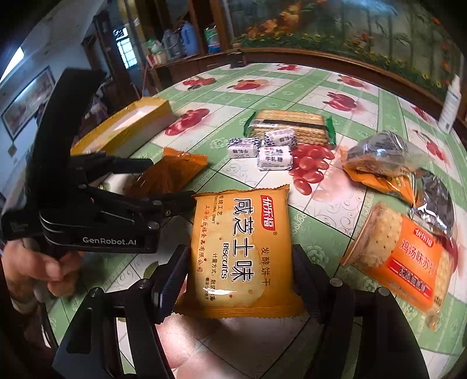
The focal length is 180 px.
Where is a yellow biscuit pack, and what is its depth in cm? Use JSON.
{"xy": [242, 233], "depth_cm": 11.5}
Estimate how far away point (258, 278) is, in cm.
9.6
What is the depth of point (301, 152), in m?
0.18
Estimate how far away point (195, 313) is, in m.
0.09
